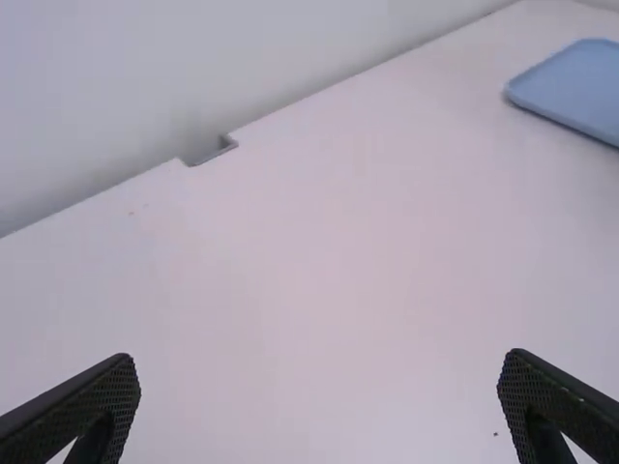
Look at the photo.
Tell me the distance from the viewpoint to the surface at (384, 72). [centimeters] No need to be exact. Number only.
57
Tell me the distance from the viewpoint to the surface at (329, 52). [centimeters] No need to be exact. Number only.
53
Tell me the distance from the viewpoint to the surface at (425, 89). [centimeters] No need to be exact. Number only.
53
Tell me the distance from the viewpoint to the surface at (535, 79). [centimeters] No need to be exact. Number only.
54
